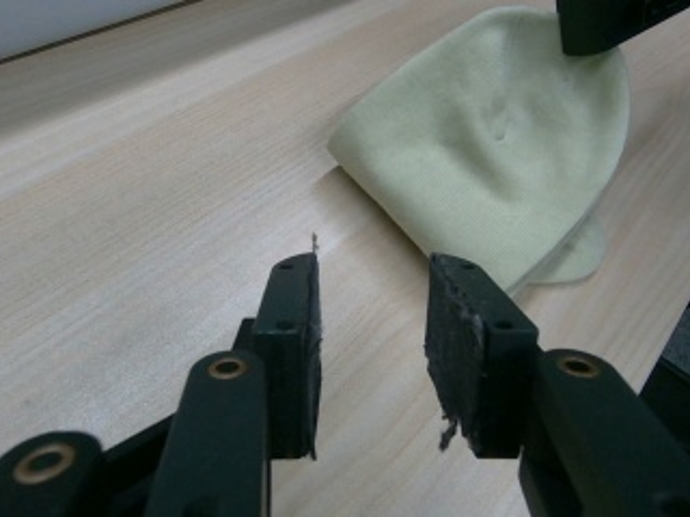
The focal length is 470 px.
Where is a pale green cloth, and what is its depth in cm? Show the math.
Location: (479, 141)
Edge pixels: (415, 243), (617, 52)
Apparent size = sqrt((617 - 415)^2 + (243 - 52)^2) = 278 px
Actual size ≈ 9.2 cm
Depth = focal length * actual size / apparent size = 470 * 9.2 / 278 = 15.6 cm
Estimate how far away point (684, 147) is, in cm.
24.2
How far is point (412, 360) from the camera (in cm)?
15.1
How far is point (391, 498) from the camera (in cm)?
13.0
